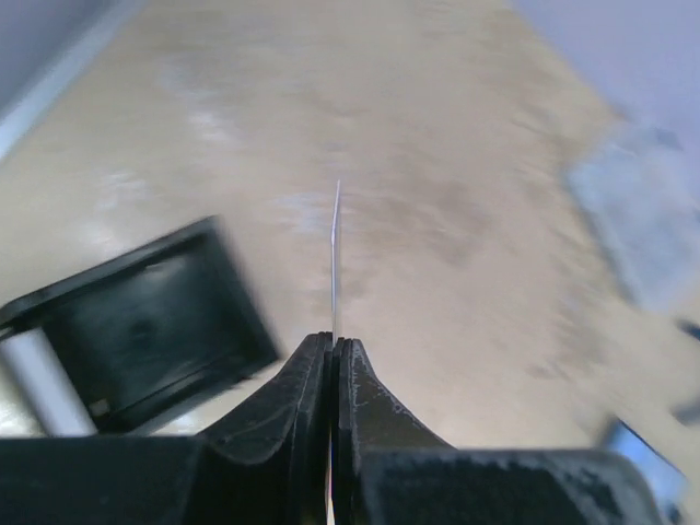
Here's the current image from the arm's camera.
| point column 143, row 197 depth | 39.6 cm |
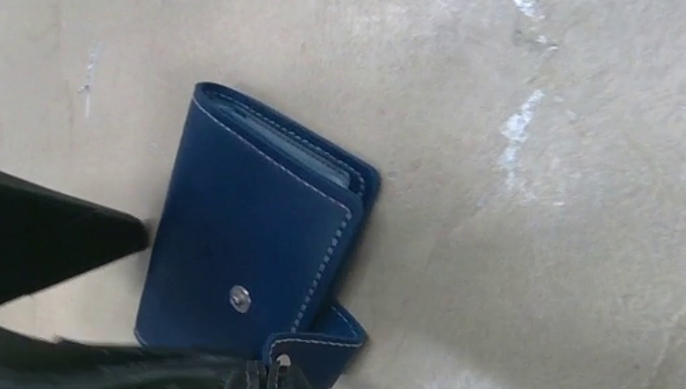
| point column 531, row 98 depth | 14.5 cm |
